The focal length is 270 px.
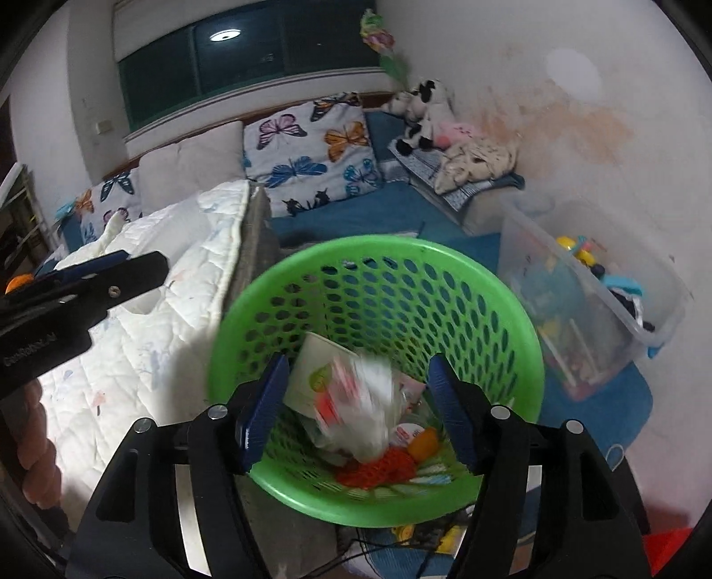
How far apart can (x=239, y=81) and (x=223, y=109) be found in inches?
10.42

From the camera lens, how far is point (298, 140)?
100.8cm

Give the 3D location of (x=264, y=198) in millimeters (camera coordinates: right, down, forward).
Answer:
(-185, -175, 499)

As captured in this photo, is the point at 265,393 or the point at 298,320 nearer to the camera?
the point at 265,393

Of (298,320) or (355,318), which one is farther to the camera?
(355,318)

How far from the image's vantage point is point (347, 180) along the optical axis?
3.660 ft

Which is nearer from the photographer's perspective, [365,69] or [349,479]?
[349,479]

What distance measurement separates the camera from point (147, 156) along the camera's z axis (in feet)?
3.029

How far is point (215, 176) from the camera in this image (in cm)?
99.4

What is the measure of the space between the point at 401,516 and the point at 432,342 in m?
0.248

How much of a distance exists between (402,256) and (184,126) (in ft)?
6.667

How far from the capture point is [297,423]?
29.8cm

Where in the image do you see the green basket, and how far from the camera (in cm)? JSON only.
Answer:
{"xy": [511, 321], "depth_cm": 21.4}

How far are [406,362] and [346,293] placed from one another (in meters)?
0.153

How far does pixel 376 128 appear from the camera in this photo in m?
1.144

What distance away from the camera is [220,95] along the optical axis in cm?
137.8

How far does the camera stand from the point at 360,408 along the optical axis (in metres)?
0.259

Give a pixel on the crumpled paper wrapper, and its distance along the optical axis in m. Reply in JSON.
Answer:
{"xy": [360, 405], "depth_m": 0.259}

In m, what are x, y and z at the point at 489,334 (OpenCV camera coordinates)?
(0.130, 0.047, 0.247)
